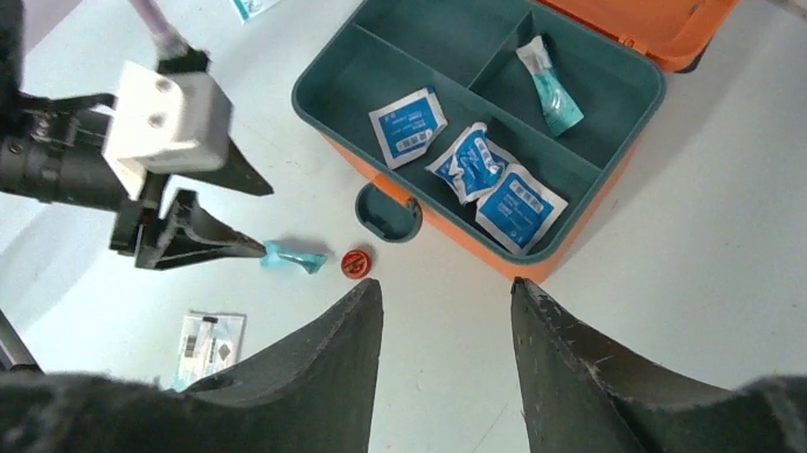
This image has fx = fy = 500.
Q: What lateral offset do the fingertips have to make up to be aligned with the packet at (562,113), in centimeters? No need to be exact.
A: Right by 8 cm.
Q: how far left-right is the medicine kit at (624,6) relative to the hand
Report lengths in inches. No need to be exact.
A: Right by 5 in.
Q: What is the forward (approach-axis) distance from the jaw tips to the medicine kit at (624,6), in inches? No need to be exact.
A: 11 in.
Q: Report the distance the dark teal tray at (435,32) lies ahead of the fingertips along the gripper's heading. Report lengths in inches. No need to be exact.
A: 11 in.
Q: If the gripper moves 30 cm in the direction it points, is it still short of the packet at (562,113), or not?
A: No.
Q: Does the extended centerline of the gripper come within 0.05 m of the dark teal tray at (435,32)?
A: No.
